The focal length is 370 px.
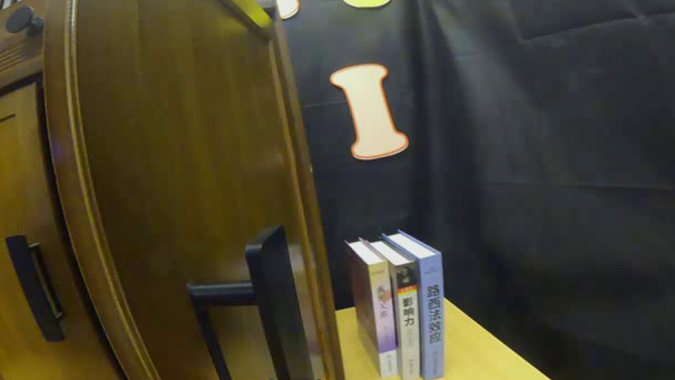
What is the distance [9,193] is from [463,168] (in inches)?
39.09

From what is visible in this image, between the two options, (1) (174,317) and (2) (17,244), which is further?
(2) (17,244)

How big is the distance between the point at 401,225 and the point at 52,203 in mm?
960

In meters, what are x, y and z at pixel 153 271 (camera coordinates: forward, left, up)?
(0.127, 0.074, -0.036)

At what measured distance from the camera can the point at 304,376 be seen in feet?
0.388

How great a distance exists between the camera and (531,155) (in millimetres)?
732

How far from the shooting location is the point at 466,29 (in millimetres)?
863

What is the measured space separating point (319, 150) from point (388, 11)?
599 mm

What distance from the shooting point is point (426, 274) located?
475mm

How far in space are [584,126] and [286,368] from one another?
74.7 cm

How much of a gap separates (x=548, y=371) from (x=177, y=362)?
93.3cm

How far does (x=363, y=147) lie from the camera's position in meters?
1.079

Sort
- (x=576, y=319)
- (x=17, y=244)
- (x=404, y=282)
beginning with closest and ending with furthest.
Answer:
(x=17, y=244) → (x=404, y=282) → (x=576, y=319)

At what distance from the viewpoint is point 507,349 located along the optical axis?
55.6cm

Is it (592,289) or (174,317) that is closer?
(174,317)

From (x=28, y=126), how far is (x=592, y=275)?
0.970 m

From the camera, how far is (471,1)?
2.673 ft

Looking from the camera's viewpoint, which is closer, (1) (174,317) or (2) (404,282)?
(1) (174,317)

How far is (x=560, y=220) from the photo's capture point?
0.668m

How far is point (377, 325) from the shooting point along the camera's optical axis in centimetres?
52.3

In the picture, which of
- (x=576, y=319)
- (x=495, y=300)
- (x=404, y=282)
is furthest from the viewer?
(x=495, y=300)

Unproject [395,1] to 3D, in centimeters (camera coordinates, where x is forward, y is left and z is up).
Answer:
(106.3, -21.8, 73.4)

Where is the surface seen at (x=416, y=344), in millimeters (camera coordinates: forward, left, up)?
(510, -132, -273)
